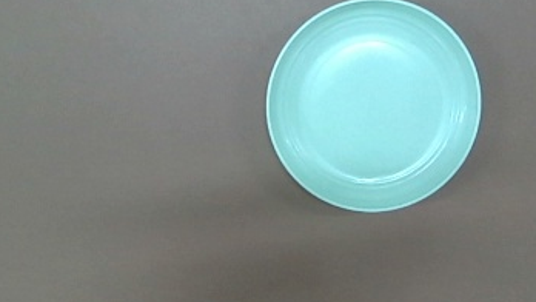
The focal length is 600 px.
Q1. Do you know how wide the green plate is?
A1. 19.6 centimetres, roughly.

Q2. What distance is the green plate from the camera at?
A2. Estimated at 56.5 centimetres.

